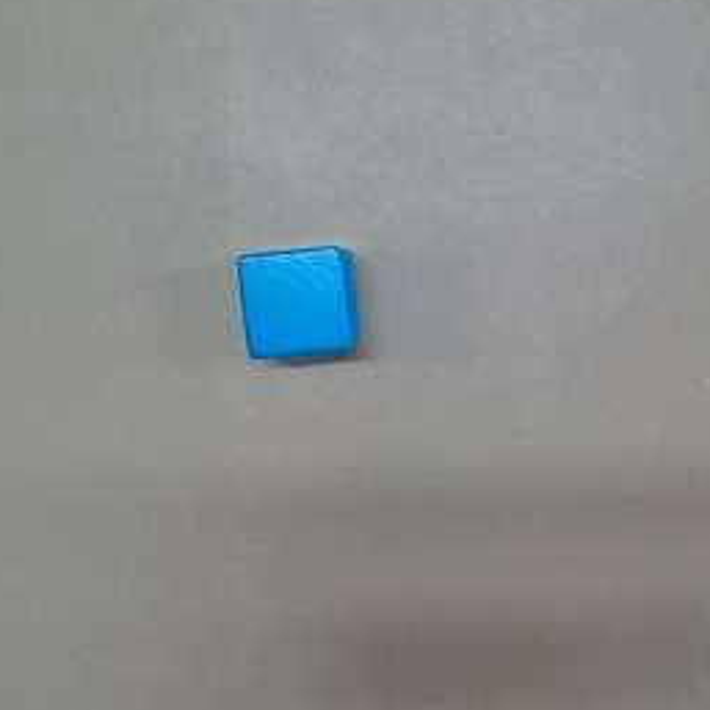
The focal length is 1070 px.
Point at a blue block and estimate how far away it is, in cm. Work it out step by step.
Pixel: (296, 294)
Edge pixels: (244, 309), (354, 298)
Apparent span = √((354 − 244)² + (309 − 298)²) = 111 px
Actual span ≈ 5.3 cm
Distance from the camera = focal length × actual span ÷ apparent span = 1070 × 5.3 ÷ 111 = 51.1 cm
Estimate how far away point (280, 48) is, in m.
0.53
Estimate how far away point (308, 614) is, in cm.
58.2
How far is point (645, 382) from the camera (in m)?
0.56
